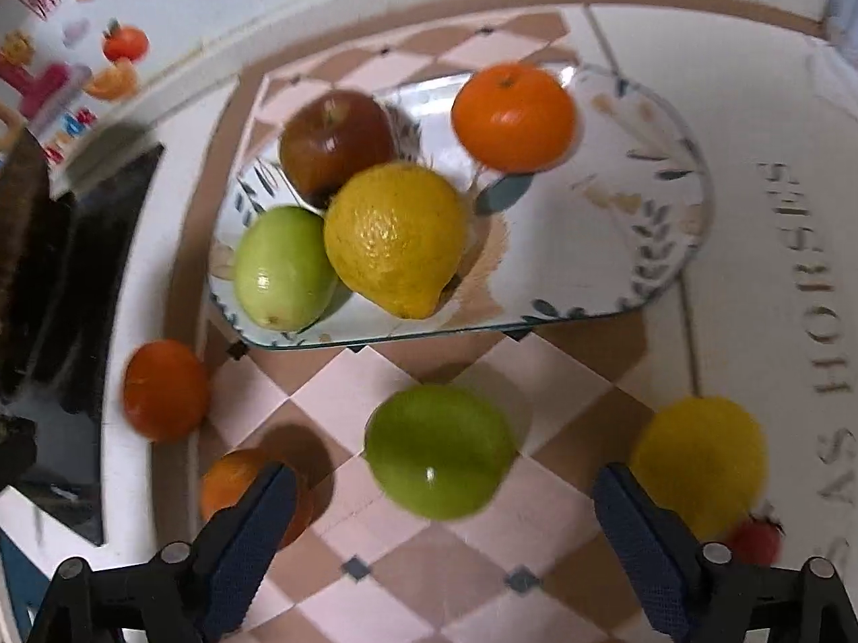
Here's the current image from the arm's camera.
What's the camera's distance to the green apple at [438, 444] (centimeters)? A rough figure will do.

14 centimeters

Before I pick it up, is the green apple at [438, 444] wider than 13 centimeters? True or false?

False

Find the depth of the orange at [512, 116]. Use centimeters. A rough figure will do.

16 centimeters

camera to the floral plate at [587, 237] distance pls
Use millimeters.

185 millimeters

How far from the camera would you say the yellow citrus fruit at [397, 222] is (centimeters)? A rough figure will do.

15 centimeters

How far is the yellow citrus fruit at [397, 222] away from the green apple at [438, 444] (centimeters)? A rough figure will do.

8 centimeters

